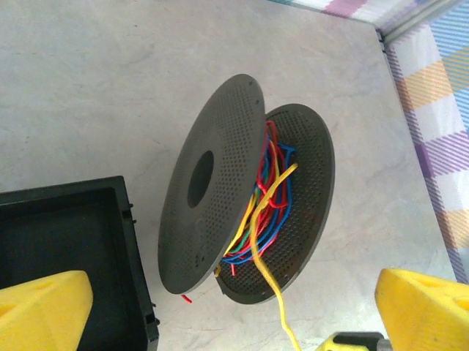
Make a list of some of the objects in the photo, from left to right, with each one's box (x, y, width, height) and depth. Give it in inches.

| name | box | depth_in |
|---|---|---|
| black plastic tray | [0, 177, 158, 174] | 11.7 |
| black cable spool | [158, 75, 176, 229] | 8.9 |
| yellow cord | [224, 194, 32, 62] | 8.2 |
| plaid fabric | [388, 0, 81, 283] | 26.9 |

